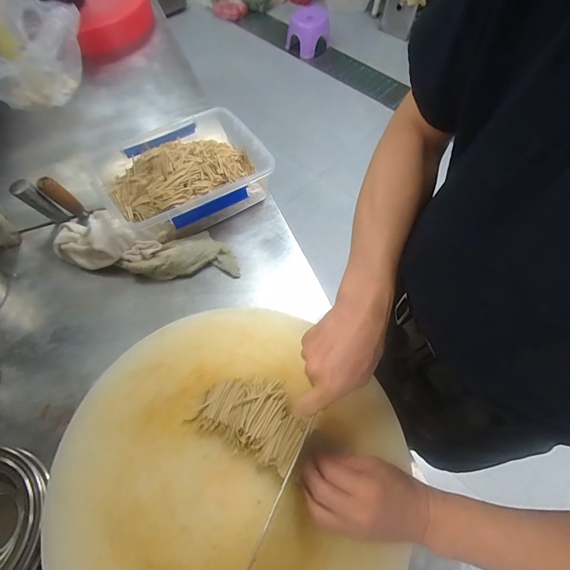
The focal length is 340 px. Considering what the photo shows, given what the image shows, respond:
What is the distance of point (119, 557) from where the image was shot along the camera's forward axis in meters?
0.36

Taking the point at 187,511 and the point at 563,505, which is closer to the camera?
the point at 187,511

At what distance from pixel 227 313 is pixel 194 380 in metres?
0.11

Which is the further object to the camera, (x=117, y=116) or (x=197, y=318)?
(x=117, y=116)

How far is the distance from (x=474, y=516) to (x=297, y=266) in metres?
0.45

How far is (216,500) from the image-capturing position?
15.49 inches

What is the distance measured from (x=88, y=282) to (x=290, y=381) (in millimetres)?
414

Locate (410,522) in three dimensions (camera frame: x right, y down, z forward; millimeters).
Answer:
(128, 243, 346)

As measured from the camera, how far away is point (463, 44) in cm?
28.3

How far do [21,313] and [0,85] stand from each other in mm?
539

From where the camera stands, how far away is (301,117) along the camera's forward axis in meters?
1.99

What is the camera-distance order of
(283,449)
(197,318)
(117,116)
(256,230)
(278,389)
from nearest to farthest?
(283,449), (278,389), (197,318), (256,230), (117,116)

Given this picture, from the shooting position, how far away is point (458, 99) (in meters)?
0.31

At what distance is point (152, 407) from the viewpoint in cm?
43.9

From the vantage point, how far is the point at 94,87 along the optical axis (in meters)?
0.86

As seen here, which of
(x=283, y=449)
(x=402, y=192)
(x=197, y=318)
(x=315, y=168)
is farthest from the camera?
(x=315, y=168)

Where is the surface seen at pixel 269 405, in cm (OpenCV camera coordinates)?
(-2.0, 15.3, 43.0)

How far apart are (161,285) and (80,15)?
31.33 inches

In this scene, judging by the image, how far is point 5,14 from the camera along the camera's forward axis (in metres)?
0.71

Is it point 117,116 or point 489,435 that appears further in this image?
point 117,116

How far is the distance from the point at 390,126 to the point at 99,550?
0.58 meters

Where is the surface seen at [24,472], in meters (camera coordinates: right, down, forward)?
(-0.317, 0.228, 0.410)

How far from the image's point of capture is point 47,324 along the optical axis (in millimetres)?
560
